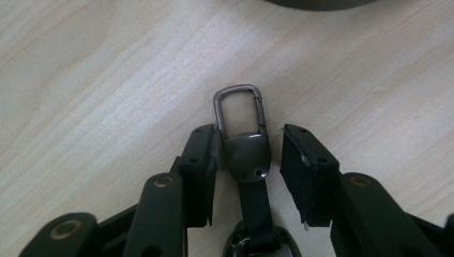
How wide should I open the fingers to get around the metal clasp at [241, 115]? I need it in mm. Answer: About 20 mm
